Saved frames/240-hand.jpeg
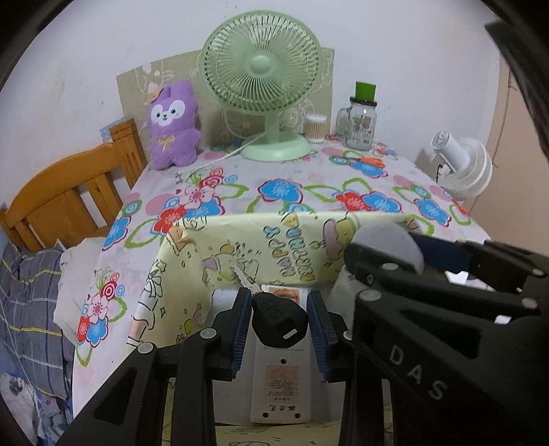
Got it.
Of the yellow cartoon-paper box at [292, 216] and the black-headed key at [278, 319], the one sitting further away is the yellow cartoon-paper box.
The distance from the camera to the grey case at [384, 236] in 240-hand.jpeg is 121 mm.
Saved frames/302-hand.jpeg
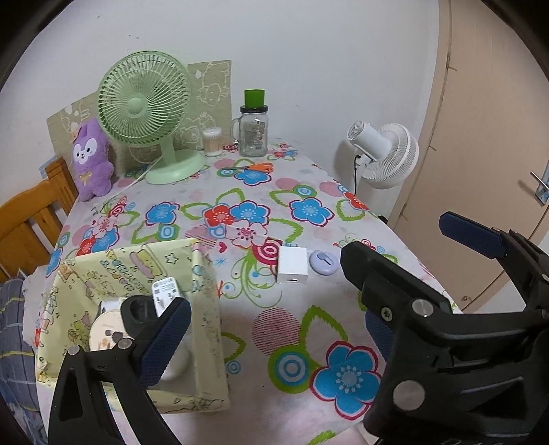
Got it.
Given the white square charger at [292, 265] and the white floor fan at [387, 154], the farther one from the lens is the white floor fan.
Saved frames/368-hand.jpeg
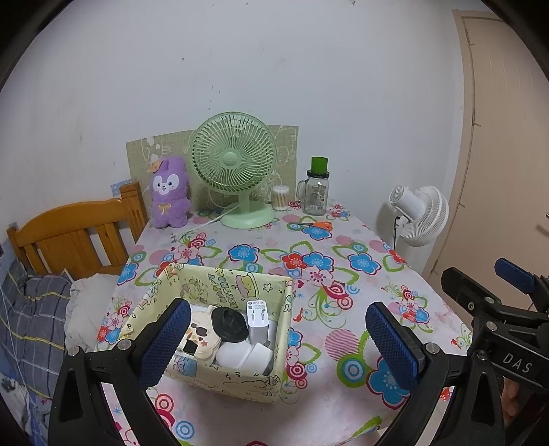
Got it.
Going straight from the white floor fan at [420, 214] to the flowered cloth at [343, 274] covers 585 mm.
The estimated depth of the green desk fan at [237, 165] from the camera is 467 mm.
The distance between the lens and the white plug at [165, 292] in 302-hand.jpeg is 186 mm.
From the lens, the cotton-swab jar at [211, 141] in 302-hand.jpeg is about 524 mm away.
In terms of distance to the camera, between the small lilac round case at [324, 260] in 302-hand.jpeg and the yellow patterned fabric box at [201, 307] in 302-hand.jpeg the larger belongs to the small lilac round case.
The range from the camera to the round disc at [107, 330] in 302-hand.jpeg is 163 mm.
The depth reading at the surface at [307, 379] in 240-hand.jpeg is 131 mm.
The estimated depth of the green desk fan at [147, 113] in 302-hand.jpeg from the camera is 290 mm.
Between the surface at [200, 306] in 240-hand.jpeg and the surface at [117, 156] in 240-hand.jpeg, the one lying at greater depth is the surface at [117, 156] in 240-hand.jpeg.
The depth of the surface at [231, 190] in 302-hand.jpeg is 427 mm.
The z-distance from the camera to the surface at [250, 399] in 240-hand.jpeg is 133 mm.
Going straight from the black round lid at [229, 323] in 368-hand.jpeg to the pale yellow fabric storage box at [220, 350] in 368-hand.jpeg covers 43 mm.
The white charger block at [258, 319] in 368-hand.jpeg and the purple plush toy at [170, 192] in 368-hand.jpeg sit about 486 mm from each other.
